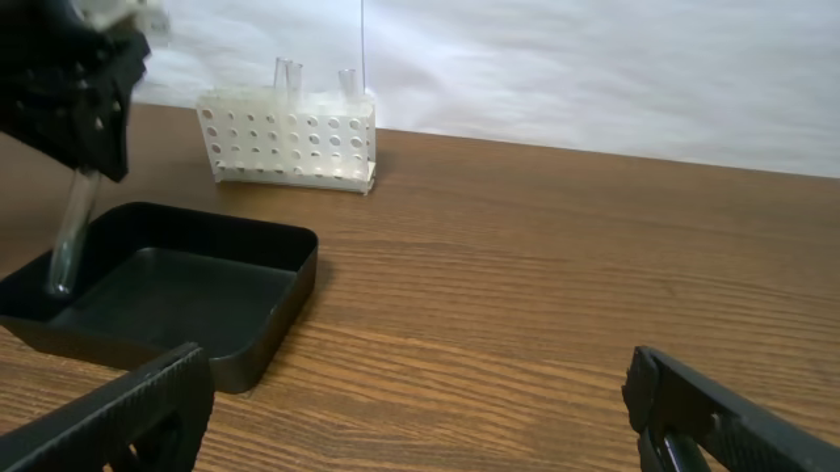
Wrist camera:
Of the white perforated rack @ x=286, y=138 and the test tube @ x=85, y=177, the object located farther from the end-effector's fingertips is the white perforated rack.
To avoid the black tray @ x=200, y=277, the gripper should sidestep right.
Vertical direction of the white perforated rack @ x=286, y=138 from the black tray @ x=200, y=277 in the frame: up
